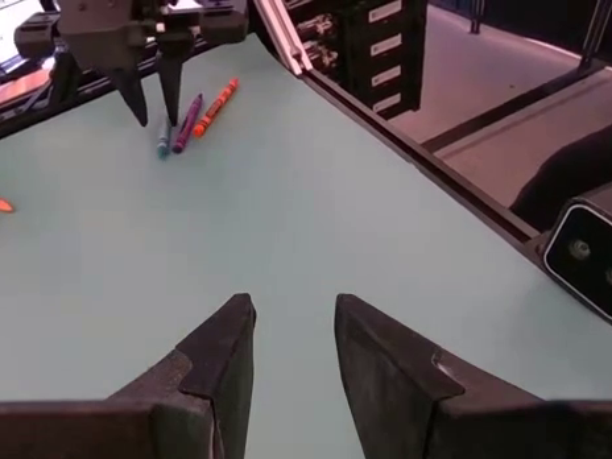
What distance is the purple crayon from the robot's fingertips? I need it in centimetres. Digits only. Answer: 32.5
